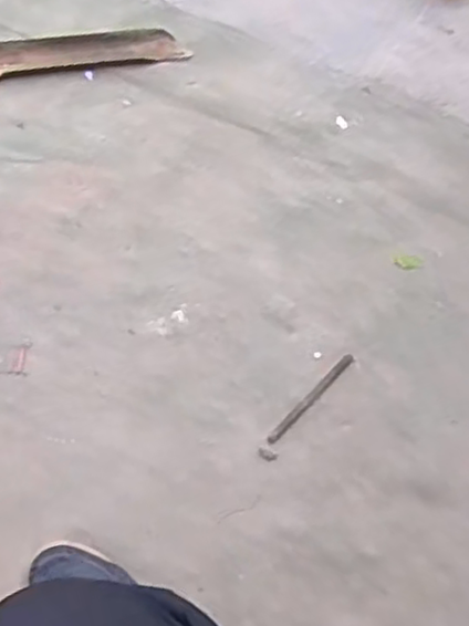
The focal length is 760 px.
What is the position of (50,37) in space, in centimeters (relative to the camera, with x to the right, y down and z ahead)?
(-27.4, -40.9, 113.8)

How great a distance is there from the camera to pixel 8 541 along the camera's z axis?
0.819 metres

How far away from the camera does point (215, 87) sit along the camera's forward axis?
1.078 m

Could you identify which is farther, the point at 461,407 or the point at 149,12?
the point at 149,12

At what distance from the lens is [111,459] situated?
842mm

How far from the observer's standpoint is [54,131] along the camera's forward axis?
1.060 m

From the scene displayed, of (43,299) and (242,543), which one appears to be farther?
(43,299)

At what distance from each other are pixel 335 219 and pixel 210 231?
159mm

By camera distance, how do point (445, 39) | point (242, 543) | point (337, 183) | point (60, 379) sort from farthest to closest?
1. point (445, 39)
2. point (337, 183)
3. point (60, 379)
4. point (242, 543)

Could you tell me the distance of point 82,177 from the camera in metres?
1.020

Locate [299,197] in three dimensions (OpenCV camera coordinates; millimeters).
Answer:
(83, -148, 992)

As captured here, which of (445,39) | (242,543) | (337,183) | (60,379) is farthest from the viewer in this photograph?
(445,39)

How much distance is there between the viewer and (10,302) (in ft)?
3.090

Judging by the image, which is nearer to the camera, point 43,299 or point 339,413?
point 339,413

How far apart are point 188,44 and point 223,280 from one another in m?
0.393

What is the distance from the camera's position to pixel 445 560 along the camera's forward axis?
30.77 inches

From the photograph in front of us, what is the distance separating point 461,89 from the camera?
107.8 cm

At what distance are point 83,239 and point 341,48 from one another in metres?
0.457

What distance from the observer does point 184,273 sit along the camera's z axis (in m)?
0.951

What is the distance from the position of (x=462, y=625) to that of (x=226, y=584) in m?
0.239

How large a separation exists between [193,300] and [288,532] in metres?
0.301

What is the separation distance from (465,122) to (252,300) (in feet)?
1.259

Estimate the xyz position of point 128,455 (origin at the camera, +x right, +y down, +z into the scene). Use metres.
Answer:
(-0.118, 0.159, 0.841)
